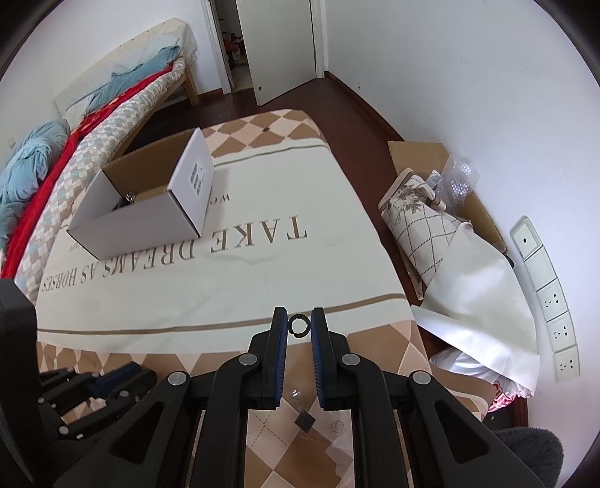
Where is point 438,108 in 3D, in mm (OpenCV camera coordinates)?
(502, -527, 594)

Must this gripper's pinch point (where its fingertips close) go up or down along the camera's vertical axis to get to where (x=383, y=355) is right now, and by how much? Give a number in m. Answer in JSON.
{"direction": "down", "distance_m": 0.040}

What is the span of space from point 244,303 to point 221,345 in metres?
0.041

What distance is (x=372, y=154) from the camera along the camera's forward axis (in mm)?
992

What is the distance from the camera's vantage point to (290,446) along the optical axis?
0.416 feet

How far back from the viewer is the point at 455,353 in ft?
1.379

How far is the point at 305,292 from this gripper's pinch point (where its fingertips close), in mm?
62

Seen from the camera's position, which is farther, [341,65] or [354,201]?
[341,65]

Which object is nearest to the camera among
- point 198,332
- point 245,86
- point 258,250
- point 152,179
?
point 198,332

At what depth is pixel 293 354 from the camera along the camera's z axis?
165 mm

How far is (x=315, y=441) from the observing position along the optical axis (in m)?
0.128

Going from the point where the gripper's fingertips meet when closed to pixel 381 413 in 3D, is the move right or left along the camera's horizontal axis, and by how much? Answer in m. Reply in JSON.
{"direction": "right", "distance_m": 0.021}

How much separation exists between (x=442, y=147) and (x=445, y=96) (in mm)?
195

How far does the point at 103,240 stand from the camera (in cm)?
20.1

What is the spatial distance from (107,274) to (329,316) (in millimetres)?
272

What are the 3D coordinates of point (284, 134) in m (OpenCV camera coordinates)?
(-0.022, -0.187, 0.322)

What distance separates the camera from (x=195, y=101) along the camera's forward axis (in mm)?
1597

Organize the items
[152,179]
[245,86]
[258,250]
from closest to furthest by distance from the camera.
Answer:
[258,250] < [152,179] < [245,86]

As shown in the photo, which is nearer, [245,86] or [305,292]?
[305,292]

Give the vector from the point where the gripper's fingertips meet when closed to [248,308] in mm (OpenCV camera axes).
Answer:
(-43, 8, 58)

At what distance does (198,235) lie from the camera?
0.747 feet

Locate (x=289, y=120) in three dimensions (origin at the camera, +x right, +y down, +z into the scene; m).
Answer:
(-0.016, -0.231, 0.349)

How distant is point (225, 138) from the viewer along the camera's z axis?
0.336 m

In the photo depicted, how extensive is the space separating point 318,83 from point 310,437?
218.1 centimetres

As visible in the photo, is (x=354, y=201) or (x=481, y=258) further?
(x=481, y=258)

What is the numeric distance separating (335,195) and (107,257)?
303 mm

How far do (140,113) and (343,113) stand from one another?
3.773 feet
